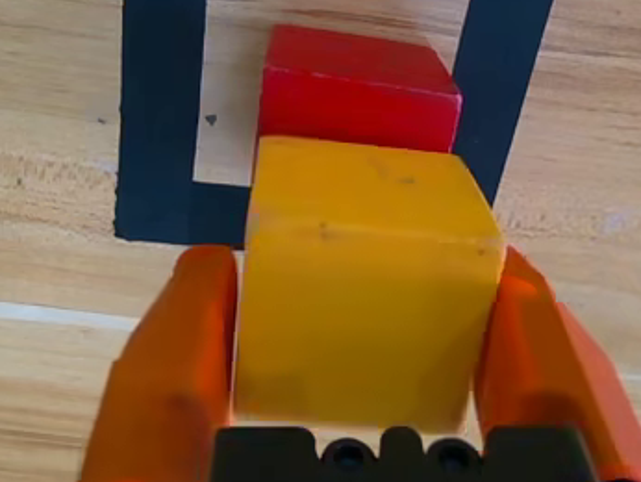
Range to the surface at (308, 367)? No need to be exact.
It's about 5 inches away.
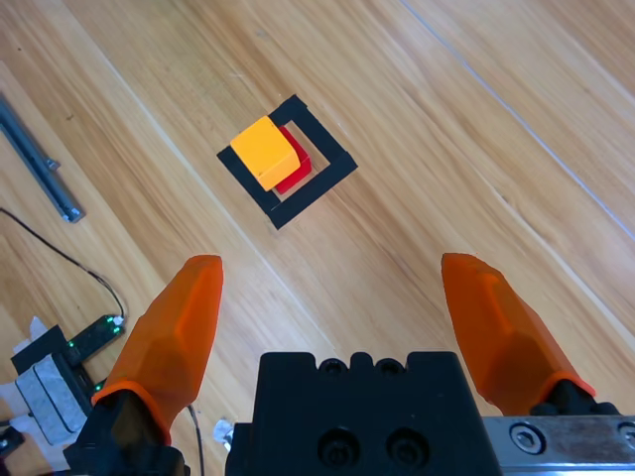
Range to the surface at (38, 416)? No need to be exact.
It's about 14 inches away.
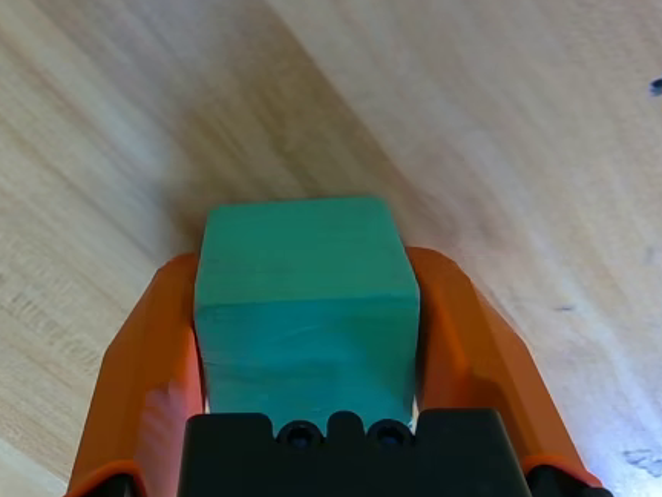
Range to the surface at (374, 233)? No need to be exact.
It's about 5 inches away.
